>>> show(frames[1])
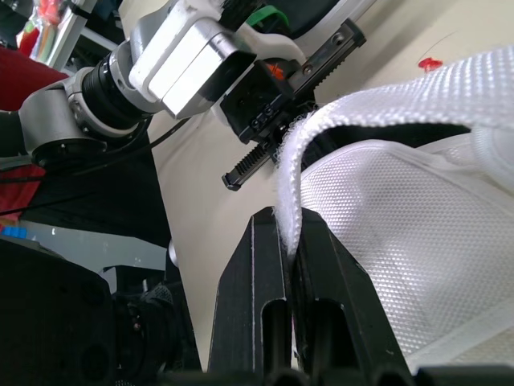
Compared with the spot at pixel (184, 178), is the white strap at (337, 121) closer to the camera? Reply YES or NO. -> YES.
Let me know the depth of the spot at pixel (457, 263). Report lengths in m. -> 0.105 metres.
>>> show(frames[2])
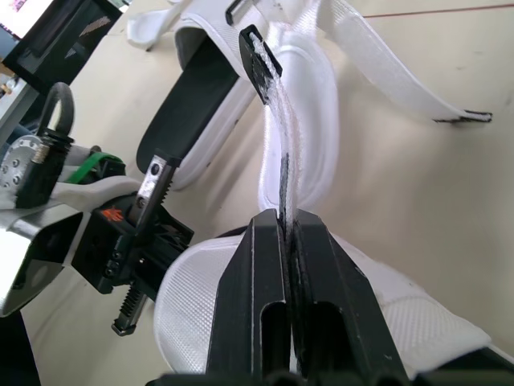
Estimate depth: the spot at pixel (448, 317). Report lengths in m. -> 0.083 metres.
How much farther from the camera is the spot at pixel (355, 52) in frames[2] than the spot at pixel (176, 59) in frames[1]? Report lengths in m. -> 0.042 metres.
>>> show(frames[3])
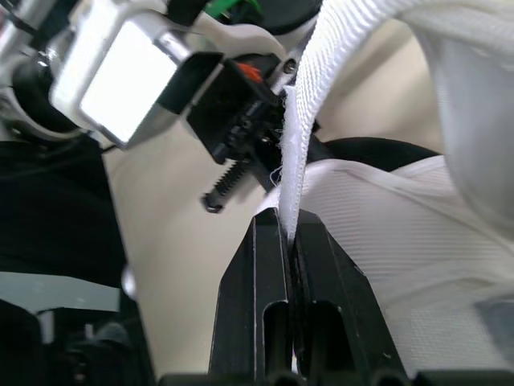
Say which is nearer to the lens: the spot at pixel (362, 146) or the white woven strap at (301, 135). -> The white woven strap at (301, 135).
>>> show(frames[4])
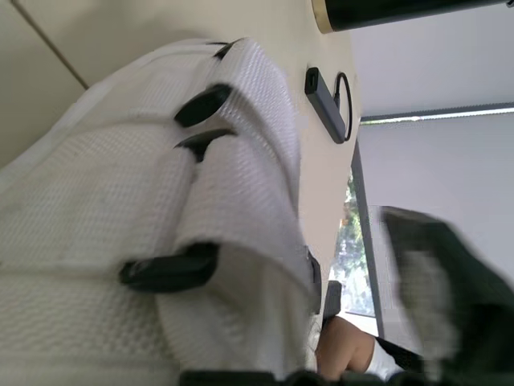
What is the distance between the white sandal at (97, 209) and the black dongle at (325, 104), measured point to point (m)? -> 0.323 metres.
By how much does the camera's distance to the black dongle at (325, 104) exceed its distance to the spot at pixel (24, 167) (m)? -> 0.270 metres.
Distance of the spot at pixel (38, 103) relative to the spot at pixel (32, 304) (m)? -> 0.055 metres.
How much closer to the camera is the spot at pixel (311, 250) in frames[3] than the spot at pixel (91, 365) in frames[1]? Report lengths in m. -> 0.195 metres.
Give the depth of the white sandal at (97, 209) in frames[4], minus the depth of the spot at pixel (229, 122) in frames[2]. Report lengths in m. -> -0.190 metres.
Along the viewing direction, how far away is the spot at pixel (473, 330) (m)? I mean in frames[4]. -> 0.065 metres.
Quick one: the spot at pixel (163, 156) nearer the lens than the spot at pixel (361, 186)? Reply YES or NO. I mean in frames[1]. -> NO.
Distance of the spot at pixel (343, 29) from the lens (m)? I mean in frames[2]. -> 0.159 metres.
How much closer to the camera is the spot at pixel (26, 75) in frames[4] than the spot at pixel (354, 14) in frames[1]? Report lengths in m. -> 0.124 metres.
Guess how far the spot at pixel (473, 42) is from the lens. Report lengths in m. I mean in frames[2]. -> 0.172 metres.
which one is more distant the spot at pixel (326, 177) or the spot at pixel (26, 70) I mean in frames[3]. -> The spot at pixel (26, 70).
